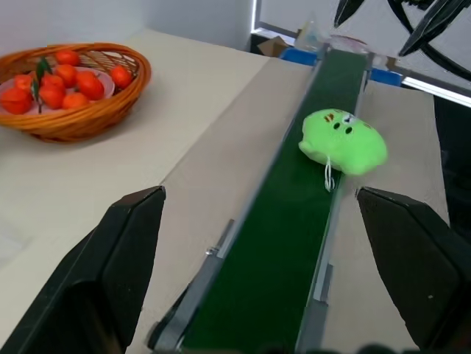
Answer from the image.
[request] narrower than 12 centimetres, the toy?
[reply] Yes
[request] Sanity check: how long is the toy really, in cm?
[reply] Around 10.6 centimetres long.
[request] Say the depth of the orange basket. In cm, please.
[reply] 39.6 centimetres or so.
